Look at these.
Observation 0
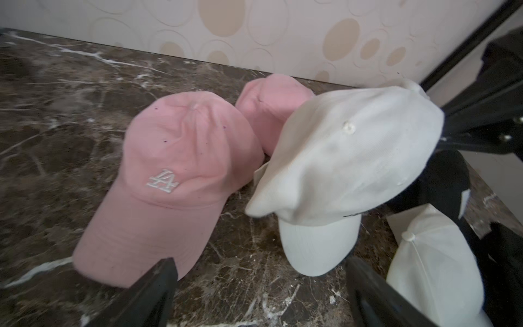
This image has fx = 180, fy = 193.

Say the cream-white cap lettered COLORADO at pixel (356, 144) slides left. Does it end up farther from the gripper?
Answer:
No
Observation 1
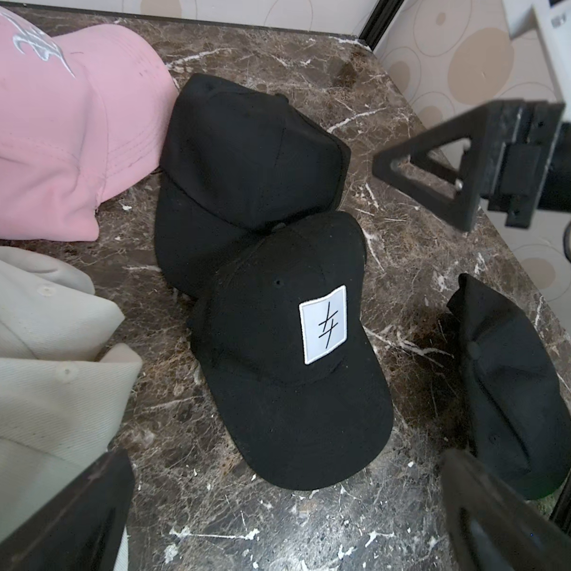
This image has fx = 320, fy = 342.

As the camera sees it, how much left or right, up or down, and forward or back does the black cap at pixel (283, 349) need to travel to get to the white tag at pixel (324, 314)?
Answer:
Right: 3.2 cm, up: 2.5 cm, forward: 0.9 cm
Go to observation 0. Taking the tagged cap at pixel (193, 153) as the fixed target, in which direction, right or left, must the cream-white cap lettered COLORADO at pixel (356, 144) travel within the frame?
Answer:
Left
